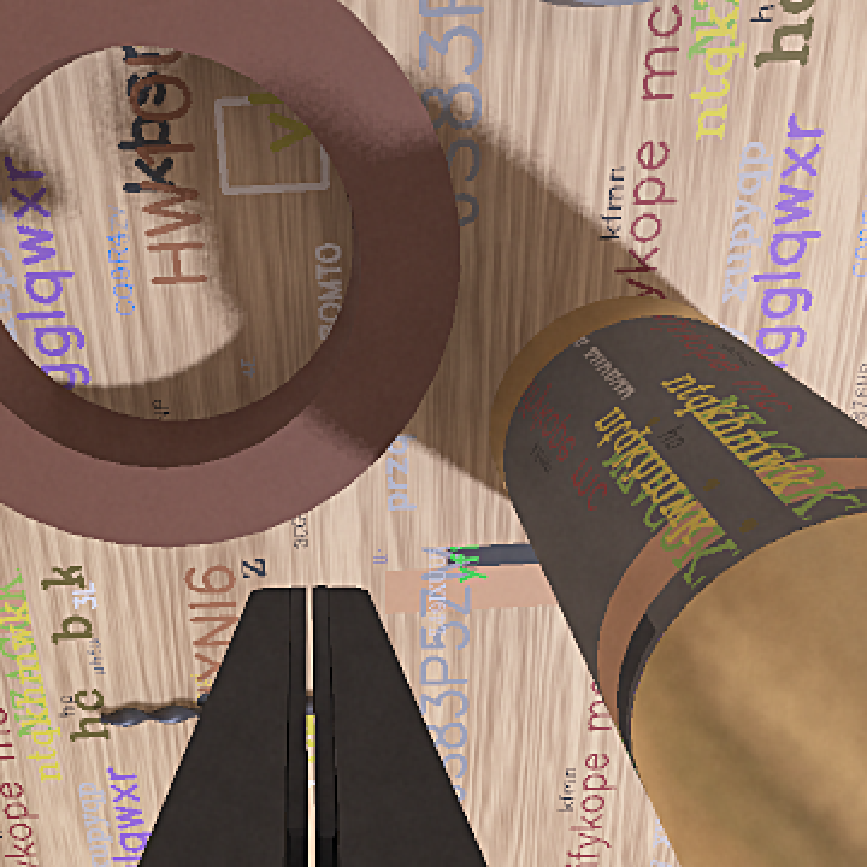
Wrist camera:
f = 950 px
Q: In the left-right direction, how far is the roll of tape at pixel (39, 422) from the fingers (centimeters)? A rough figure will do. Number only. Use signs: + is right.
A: -5
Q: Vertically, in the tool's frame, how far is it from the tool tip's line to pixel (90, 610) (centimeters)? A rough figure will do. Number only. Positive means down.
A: 6
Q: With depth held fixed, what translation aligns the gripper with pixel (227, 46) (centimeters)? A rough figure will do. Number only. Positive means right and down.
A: -1, -6
